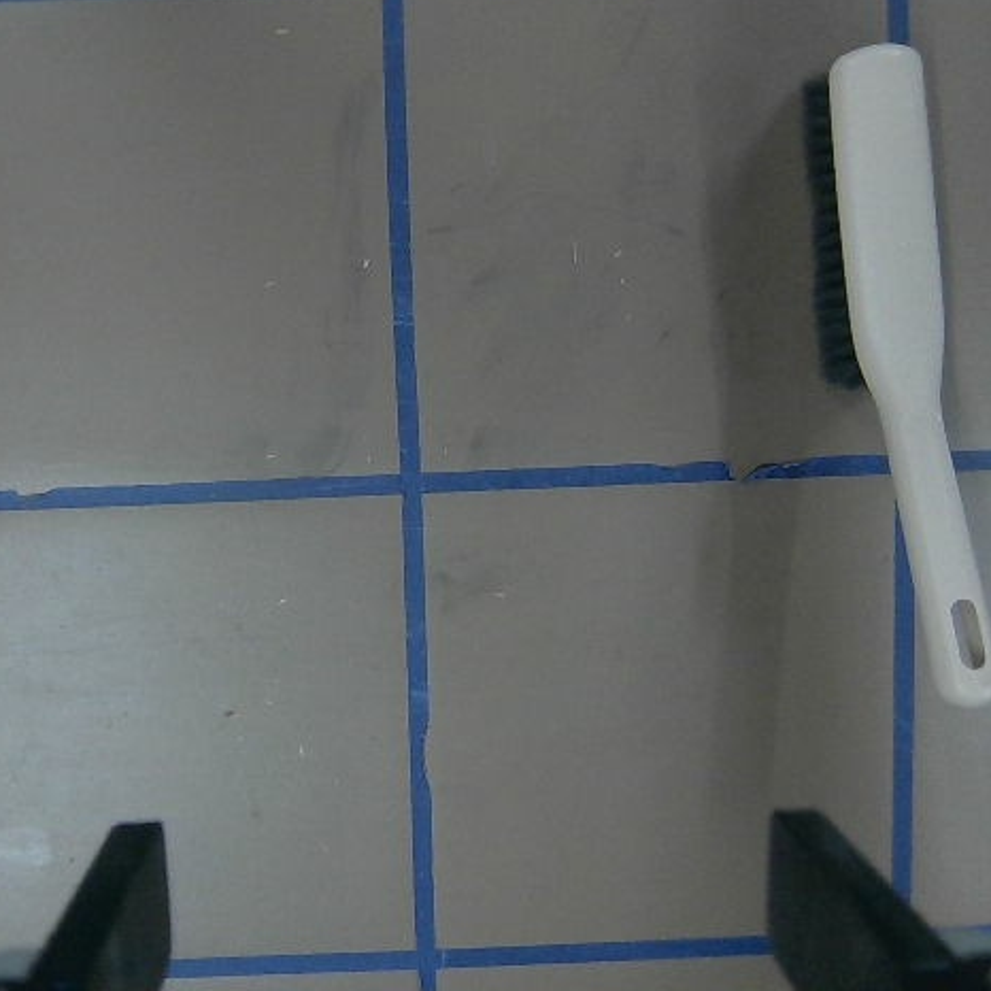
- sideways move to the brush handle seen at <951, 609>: Right 22 cm
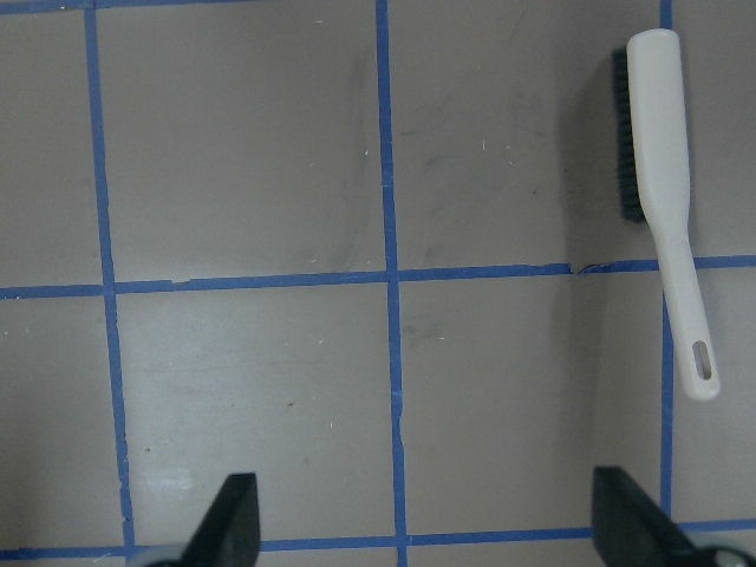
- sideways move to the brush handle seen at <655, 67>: Right 19 cm
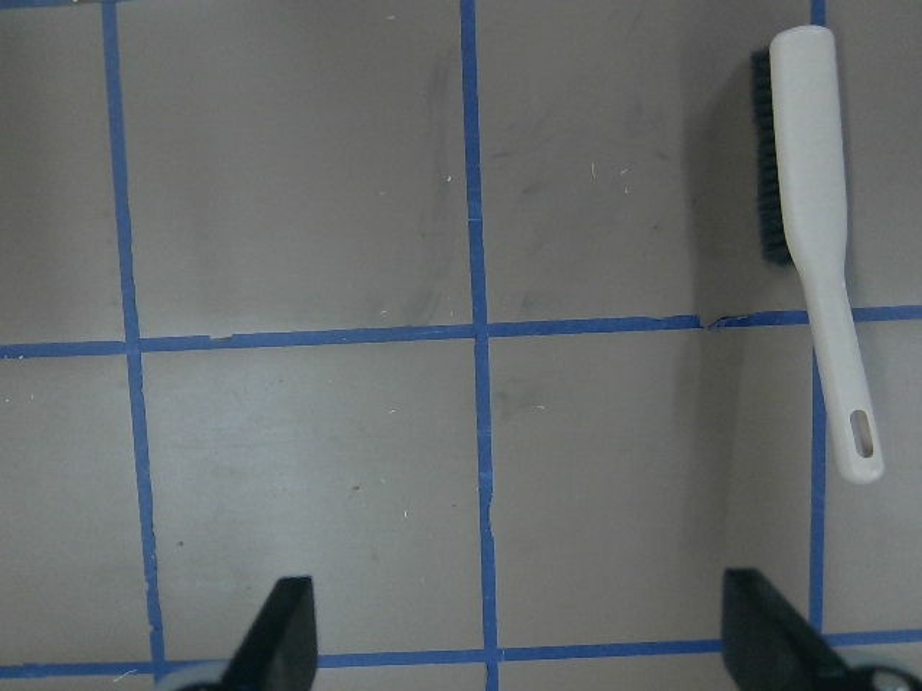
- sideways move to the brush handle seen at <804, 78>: Right 19 cm
